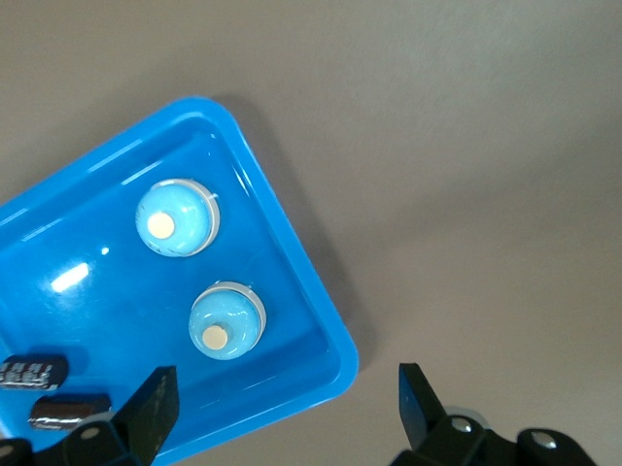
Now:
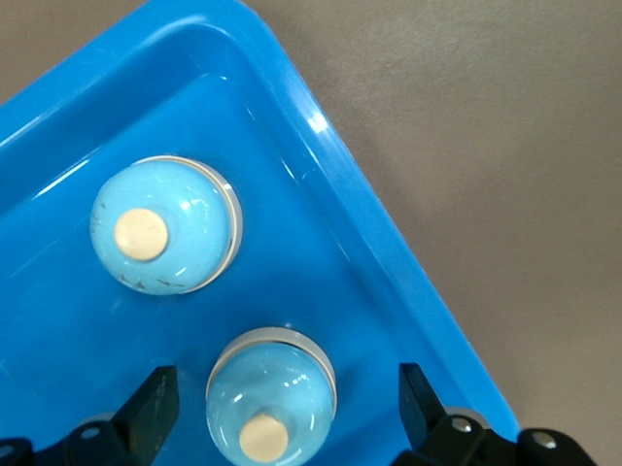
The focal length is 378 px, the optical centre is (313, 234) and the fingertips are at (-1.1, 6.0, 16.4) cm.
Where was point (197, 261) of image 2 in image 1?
[190, 240]
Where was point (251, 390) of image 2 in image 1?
[213, 313]
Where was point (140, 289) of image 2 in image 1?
[159, 253]
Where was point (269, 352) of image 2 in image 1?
[226, 295]
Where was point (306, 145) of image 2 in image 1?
[249, 182]
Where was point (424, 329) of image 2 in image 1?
[305, 291]
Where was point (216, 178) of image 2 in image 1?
[203, 193]
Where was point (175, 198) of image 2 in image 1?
[179, 206]
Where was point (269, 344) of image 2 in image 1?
[227, 291]
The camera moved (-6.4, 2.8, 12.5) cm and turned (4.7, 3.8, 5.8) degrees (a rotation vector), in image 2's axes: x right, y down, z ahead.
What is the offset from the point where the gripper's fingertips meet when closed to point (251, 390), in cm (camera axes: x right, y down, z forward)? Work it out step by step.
In image 1: (213, 313)
Lens distortion: small
Corrected for the turn = (213, 313) rotated by (-4.7, -3.8, -5.8) degrees = (194, 359)
Parallax in x = 194 − 251 = -57 px
Pixels from centre = 194 − 313 = -119 px
Depth = (focal length × move right − pixels from centre × move ahead) / parallax = (378 × (-6.4) − (-119) × 12.5) / (-57) = (-2419.2 − (-1487.5)) / (-57) = -931.7 / (-57) = 16.3 cm
Right of the camera = (x − centre x) × depth / focal length = (251 − 313) × 16.3 / 378 = -2.7 cm
Down from the camera = (y − centre y) × depth / focal length = (390 − 234) × 16.3 / 378 = 6.7 cm
Offset = (right, down, depth) − fingertips = (-2.7, 6.7, 16.3) − (-1.1, 6.0, 16.4) = (-1.6, 0.7, -0.1) cm
Is that point where the fingertips would close? yes
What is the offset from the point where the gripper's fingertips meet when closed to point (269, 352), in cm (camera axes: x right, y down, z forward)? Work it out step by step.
In image 1: (226, 295)
Lens distortion: small
Corrected for the turn = (226, 295) rotated by (-4.7, -3.8, -5.8) degrees = (206, 339)
Parallax in x = 206 − 269 = -63 px
Pixels from centre = 206 − 313 = -107 px
Depth = (focal length × move right − pixels from centre × move ahead) / parallax = (378 × (-6.4) − (-107) × 12.5) / (-63) = (-2419.2 − (-1337.5)) / (-63) = -1081.7 / (-63) = 17.2 cm
Right of the camera = (x − centre x) × depth / focal length = (269 − 313) × 17.2 / 378 = -2.0 cm
Down from the camera = (y − centre y) × depth / focal length = (352 − 234) × 17.2 / 378 = 5.4 cm
Offset = (right, down, depth) − fingertips = (-2.0, 5.4, 17.2) − (-1.1, 6.0, 16.4) = (-0.9, -0.6, 0.8) cm
Is that point where the fingertips would close? maybe
